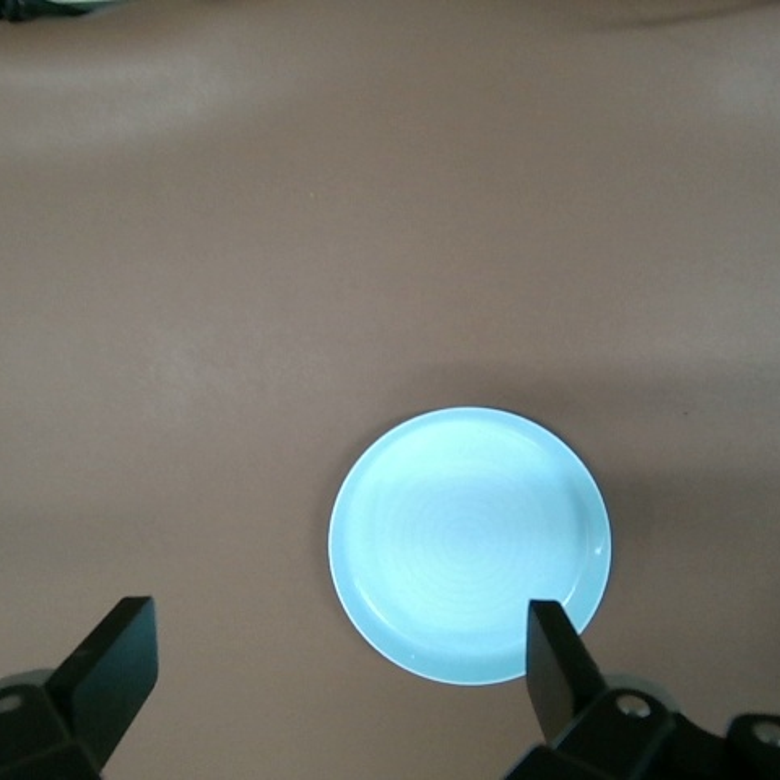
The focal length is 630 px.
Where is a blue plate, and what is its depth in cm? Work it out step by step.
Pixel: (470, 515)
Opposite edges: (356, 627), (579, 459)
Size in the image = √((579 − 356)² + (627 − 459)²) = 279 px
Actual size ≈ 18.6 cm
Depth = focal length × actual size ÷ size in the image = 630 × 18.6 ÷ 279 = 42.0 cm
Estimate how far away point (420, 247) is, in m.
0.43
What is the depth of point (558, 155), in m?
0.42
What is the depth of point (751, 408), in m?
0.42
